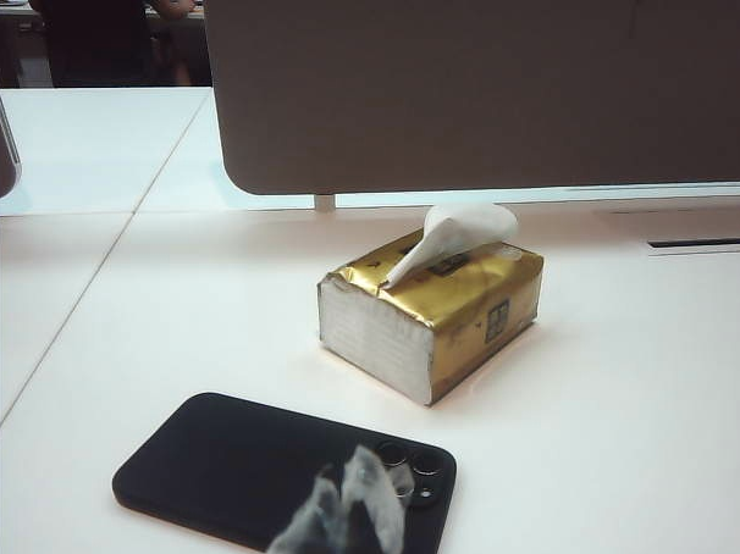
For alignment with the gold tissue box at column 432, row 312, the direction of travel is right.
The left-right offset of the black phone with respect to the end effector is 6 cm to the left.
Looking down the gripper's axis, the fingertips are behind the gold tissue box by 21 cm.
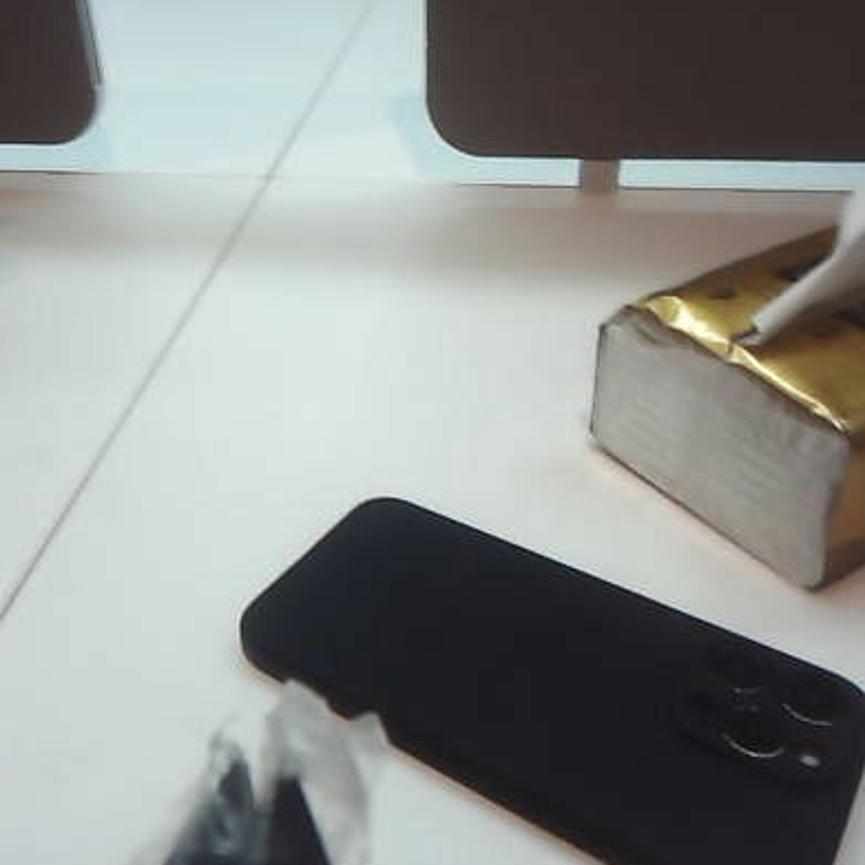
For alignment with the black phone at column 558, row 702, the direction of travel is right.
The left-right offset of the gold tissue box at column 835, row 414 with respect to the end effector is 14 cm to the right.
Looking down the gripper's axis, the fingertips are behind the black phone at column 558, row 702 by 13 cm.
